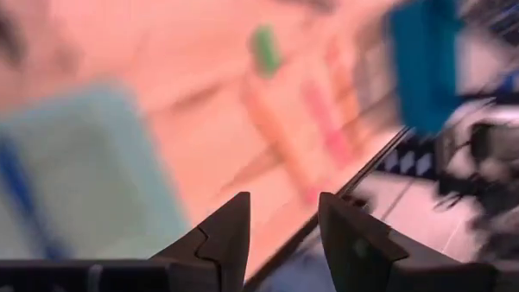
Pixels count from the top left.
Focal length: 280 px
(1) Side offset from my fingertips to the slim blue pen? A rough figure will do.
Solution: left 7 inches
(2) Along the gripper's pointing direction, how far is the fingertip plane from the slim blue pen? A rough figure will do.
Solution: approximately 3 inches
